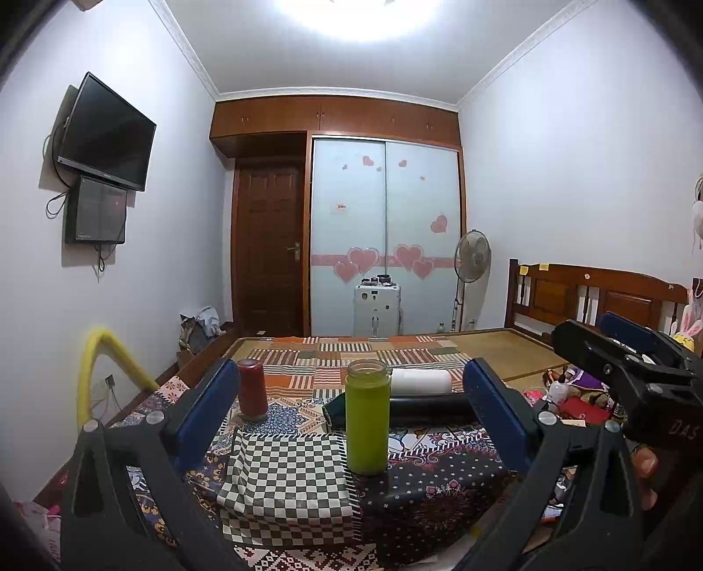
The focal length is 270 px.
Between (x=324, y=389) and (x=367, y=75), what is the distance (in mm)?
2480

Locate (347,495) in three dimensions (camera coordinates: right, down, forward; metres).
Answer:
(-0.007, 0.290, 0.284)

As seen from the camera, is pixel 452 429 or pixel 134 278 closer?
pixel 452 429

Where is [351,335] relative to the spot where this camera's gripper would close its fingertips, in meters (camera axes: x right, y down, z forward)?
(-0.009, 0.452, 2.337)

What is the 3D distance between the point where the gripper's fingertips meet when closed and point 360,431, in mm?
253

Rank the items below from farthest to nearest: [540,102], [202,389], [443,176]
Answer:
[443,176]
[540,102]
[202,389]

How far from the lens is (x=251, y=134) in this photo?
2175 millimetres

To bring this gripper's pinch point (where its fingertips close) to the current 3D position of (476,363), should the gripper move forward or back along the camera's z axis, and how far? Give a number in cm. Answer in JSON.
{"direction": "back", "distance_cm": 2.8}

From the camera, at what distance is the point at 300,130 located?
2204 millimetres

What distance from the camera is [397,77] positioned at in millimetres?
1918

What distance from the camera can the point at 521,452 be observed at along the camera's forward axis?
0.060 m

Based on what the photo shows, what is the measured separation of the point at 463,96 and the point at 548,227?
1683 millimetres

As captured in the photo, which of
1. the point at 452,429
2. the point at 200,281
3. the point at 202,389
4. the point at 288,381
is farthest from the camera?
the point at 200,281

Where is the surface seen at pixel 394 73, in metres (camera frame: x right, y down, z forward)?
(0.373, -1.859, 1.844)

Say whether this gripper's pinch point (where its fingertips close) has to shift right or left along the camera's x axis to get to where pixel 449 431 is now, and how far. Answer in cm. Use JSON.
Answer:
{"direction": "right", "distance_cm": 18.5}

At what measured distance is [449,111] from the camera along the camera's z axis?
232.7 centimetres

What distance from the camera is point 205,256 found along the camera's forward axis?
2.320m

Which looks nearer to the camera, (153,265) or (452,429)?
(452,429)

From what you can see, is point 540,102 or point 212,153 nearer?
point 540,102

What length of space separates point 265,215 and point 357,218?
1135 mm

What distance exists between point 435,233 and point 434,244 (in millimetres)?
106

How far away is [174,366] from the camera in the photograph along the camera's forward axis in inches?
63.23

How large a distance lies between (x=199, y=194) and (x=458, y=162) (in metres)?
2.521

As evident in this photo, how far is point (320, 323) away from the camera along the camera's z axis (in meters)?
2.437

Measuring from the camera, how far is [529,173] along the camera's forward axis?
1.457 m

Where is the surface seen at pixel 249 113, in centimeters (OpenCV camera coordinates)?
(-100.5, -165.5, 212.0)

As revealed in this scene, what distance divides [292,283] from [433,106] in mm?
2481
